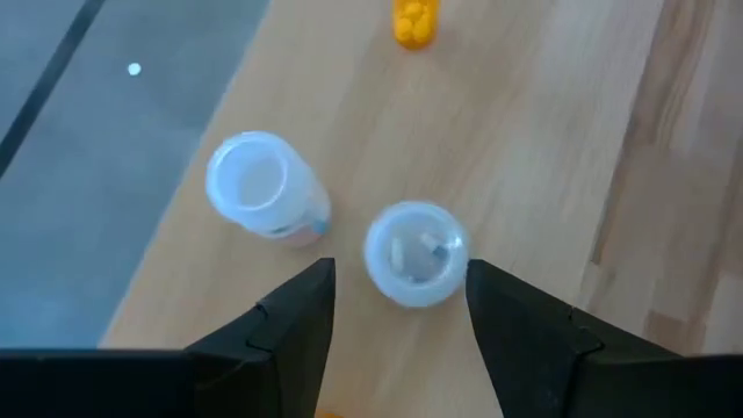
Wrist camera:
The estimated width of the white-capped bottle is 1.8 inches.
The distance between the lens and the white-capped bottle is 6.6 inches.
